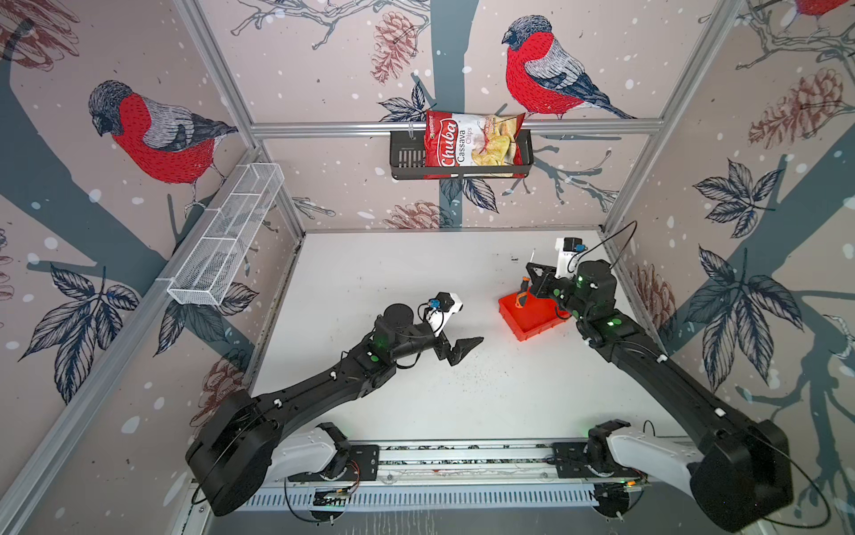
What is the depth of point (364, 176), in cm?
110.7
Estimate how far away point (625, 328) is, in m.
0.57
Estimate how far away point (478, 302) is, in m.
0.99
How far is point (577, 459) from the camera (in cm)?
74.4
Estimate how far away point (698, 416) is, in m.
0.44
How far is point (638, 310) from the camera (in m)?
1.04
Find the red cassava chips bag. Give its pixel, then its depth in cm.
(469, 143), 89.0 cm
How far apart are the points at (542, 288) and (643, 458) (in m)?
0.34
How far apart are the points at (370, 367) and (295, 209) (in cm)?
81.8
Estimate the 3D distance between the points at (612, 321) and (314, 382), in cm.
53.1
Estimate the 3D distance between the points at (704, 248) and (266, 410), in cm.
100.8
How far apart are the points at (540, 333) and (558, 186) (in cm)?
52.8
